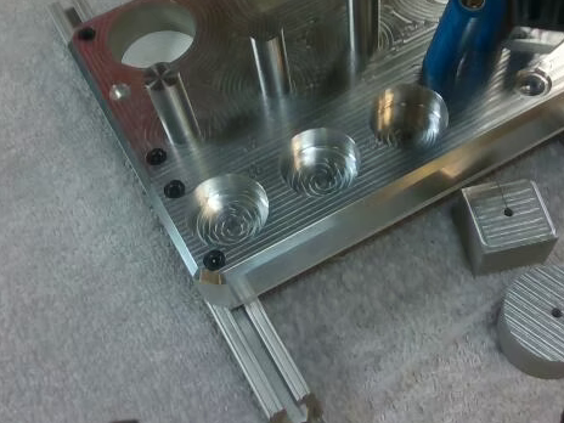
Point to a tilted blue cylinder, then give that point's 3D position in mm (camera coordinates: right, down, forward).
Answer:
[458,50], at (84, -76, 352)

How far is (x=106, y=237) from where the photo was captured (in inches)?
16.06

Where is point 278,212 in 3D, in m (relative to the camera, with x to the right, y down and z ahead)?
(-0.001, 0.000, 0.342)

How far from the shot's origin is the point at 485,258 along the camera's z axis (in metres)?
0.353

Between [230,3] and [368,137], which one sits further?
[230,3]

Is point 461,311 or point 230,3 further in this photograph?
point 230,3

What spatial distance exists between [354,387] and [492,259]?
92 millimetres

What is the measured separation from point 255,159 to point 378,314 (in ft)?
0.326

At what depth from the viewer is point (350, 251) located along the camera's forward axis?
0.389m

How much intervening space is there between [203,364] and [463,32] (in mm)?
202

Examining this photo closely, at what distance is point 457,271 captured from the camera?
0.377 metres

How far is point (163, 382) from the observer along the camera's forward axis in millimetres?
365

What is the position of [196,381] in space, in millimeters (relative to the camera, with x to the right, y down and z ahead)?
(-42, 83, 363)

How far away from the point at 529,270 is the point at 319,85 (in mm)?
137

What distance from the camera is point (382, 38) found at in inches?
15.31

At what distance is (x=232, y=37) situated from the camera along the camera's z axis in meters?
0.396

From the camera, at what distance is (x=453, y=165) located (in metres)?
0.355

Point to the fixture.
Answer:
[283, 69]

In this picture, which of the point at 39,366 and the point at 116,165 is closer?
the point at 39,366
